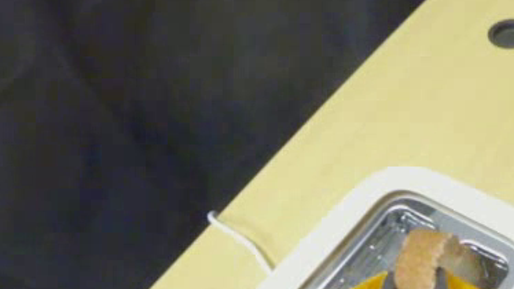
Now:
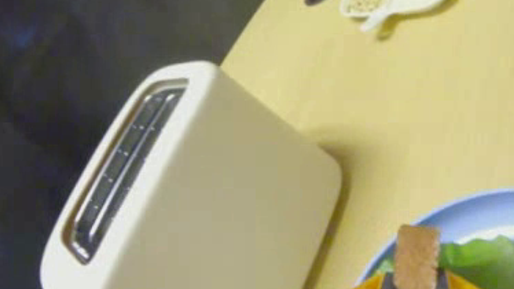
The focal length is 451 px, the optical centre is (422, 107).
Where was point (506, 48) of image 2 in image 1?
out of view
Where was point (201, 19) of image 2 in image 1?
out of view
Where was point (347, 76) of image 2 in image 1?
out of view
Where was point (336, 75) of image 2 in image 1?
out of view
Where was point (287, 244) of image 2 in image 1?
out of view
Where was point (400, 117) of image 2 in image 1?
out of view
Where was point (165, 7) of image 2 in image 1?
out of view
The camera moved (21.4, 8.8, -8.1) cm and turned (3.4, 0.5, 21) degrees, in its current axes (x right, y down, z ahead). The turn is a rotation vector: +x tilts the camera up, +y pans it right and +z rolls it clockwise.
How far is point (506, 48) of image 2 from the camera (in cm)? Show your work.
Same point in image 1: out of view, so can't triangulate
Depth by eye: about 39.2 cm
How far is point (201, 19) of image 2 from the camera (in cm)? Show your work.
Same point in image 1: out of view, so can't triangulate
Depth by eye: about 77.3 cm
